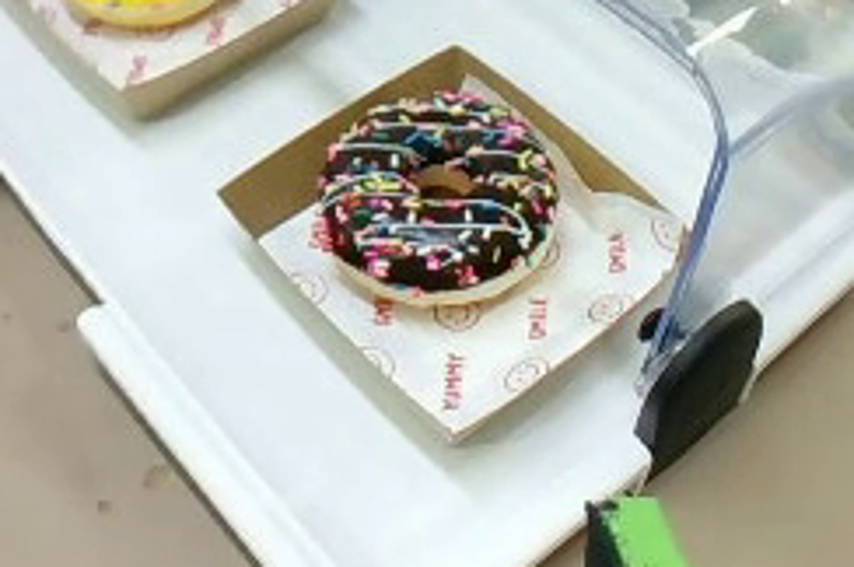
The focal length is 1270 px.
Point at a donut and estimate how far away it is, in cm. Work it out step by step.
Position in the image: (442, 197)
Endpoints: (326, 223), (553, 178)
Span in the image = √((553 - 326)² + (223 - 178)²) = 231 px
True span ≈ 8.8 cm
Depth = focal length · true span / span in the image = 1270 · 8.8 / 231 = 48.4 cm
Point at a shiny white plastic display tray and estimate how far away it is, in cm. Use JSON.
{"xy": [386, 530], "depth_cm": 42.3}
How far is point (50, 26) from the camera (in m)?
0.571
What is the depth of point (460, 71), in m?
0.531
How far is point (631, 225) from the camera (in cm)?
48.4
